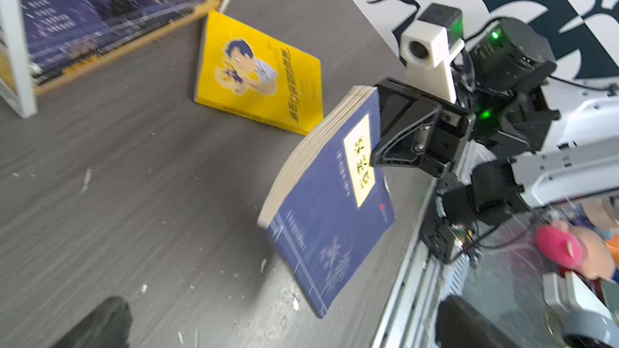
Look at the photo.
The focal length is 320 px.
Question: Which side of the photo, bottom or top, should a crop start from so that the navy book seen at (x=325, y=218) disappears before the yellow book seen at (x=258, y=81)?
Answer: Bottom

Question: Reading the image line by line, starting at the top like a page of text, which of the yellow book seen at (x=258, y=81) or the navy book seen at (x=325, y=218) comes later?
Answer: The navy book

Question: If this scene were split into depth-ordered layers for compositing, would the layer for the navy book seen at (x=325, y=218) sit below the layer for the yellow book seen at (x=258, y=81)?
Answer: No

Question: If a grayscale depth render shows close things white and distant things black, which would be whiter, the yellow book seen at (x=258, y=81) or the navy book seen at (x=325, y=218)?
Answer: The navy book

